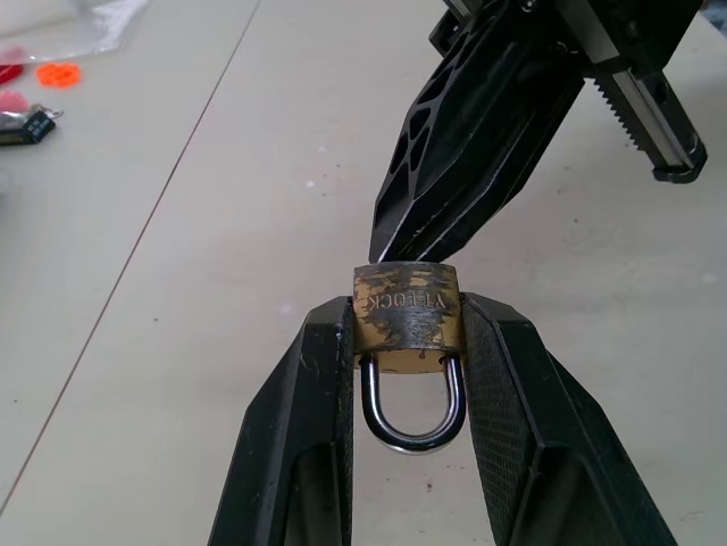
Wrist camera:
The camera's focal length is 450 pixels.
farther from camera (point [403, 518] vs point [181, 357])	point [181, 357]
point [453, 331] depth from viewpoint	9.2 centimetres
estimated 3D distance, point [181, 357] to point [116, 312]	5.0 centimetres
